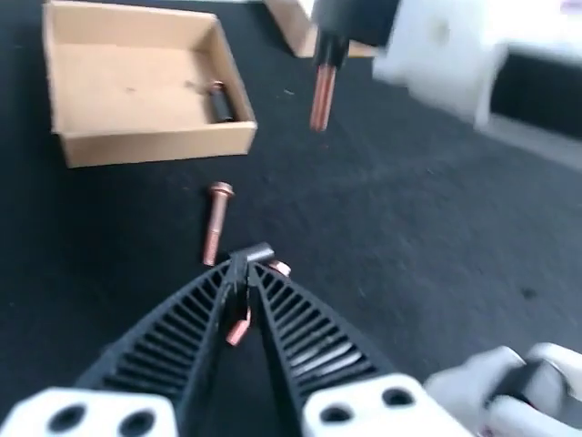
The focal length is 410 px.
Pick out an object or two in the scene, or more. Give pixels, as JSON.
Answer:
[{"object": "loose bolt", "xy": [277, 268]}]

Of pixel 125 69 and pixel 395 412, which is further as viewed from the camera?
pixel 125 69

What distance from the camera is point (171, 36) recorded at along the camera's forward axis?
15.98 inches

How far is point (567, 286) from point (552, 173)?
0.550 feet

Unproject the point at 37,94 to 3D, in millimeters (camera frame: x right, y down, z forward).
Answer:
(-211, -102, 359)

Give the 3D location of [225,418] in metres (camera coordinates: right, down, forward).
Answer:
(-0.036, 0.135, 0.273)

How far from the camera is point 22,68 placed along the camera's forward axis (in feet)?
1.207

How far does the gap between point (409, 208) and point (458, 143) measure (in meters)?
0.140

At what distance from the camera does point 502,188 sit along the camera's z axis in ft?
1.574

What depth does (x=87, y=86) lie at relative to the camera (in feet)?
1.214

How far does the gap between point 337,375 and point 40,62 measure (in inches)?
16.13

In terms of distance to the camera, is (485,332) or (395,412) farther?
(485,332)

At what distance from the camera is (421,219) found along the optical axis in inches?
16.33

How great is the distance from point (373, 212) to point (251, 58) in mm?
220

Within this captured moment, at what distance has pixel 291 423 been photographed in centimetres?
7.9

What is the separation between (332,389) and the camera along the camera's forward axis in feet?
0.263

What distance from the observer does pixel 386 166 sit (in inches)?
17.35

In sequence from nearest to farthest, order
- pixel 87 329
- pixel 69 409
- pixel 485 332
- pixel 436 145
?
pixel 69 409, pixel 87 329, pixel 485 332, pixel 436 145
